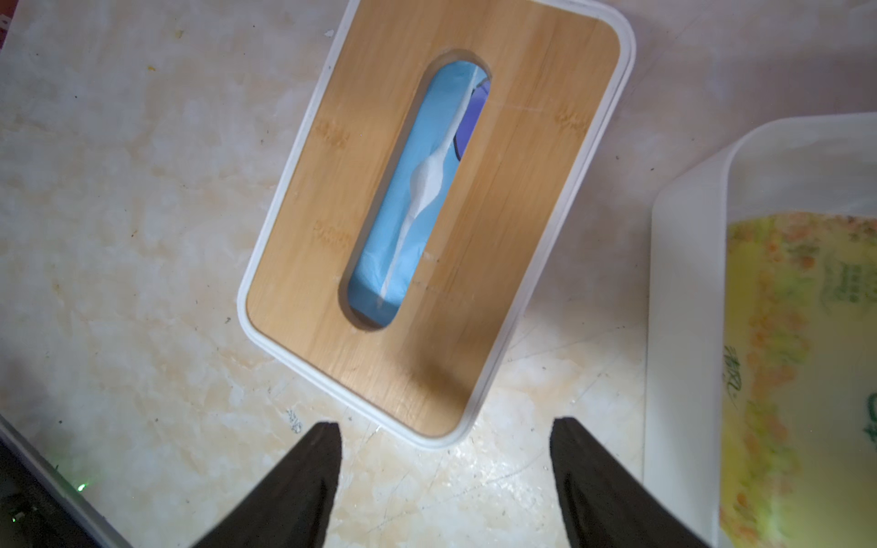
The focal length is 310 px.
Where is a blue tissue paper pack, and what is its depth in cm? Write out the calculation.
Position in the image: (452, 81)
Edge pixels: (390, 180), (443, 201)
Span in pixels = sqrt((443 - 390)^2 + (201 - 180)^2) = 57 px
Actual span: about 2.6 cm
Distance = focal length * actual span / span in pixels = 310 * 2.6 / 57 = 14.1 cm
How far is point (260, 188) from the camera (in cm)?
21.9
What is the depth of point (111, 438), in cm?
24.2
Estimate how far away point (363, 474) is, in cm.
19.7
